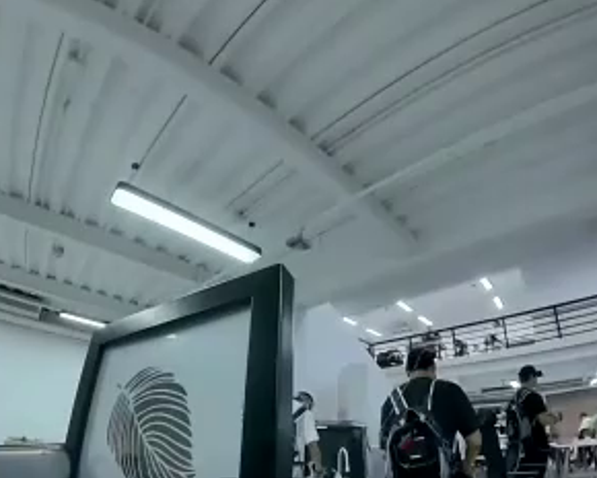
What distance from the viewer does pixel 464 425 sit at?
131.3 centimetres

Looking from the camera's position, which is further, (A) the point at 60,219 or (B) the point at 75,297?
(B) the point at 75,297

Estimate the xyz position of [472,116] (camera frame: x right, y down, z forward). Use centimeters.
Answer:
(101.7, -76.7, 180.3)

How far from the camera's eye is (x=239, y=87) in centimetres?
169.5

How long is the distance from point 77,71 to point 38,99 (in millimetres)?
384

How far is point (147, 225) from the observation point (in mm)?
2727

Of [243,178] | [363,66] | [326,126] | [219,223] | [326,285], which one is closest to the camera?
[363,66]

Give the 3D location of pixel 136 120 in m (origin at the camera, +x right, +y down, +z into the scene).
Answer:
(-0.967, -0.782, 1.841)

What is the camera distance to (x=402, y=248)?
8.757 feet

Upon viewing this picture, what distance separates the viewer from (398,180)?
2298 millimetres

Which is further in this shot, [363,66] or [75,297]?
[75,297]

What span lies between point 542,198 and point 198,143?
2475 mm

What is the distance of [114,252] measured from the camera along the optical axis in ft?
8.996

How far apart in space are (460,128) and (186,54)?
156.8cm

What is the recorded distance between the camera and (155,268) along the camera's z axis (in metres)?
2.990

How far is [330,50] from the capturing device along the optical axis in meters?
1.552

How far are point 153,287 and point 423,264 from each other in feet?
10.534

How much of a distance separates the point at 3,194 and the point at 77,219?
722mm

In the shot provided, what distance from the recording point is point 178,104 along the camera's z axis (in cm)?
178.2

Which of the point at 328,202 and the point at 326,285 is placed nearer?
the point at 328,202

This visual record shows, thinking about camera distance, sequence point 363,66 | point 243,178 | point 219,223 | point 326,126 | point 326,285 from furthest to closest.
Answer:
point 326,285
point 219,223
point 243,178
point 326,126
point 363,66

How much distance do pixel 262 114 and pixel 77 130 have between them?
1235 millimetres

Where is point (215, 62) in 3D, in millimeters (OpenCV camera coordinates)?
(-404, -932, 1589)
